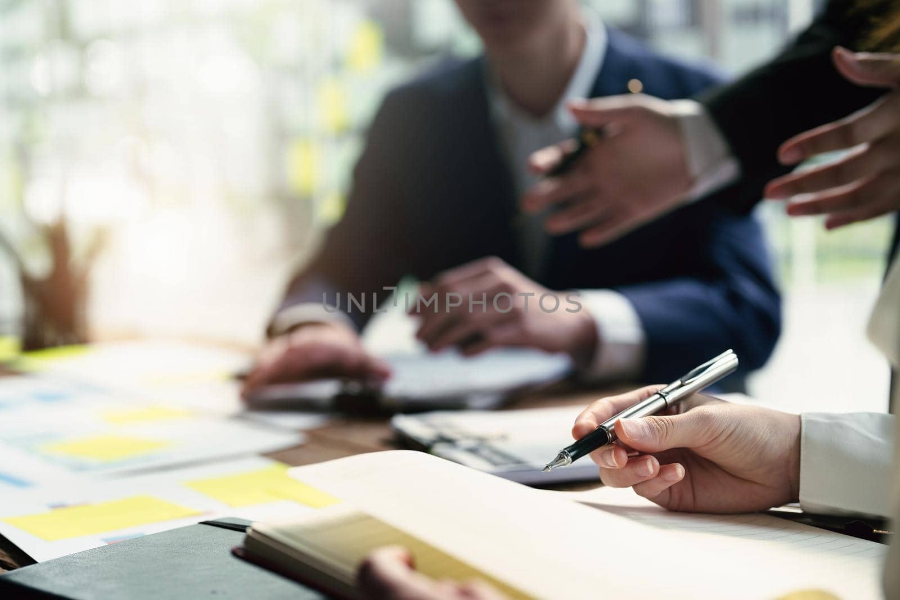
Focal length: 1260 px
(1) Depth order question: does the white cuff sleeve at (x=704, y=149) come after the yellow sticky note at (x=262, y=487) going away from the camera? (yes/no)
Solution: yes
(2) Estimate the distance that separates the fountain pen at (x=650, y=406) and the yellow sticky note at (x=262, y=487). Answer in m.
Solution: 0.258 m
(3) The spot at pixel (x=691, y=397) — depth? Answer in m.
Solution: 0.712 m
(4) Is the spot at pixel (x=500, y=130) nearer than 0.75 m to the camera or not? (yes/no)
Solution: no
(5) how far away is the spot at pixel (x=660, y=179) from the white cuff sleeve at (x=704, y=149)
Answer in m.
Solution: 0.046 m
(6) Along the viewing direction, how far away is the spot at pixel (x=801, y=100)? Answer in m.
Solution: 1.043 m
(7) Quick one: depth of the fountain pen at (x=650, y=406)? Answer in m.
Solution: 0.683 m
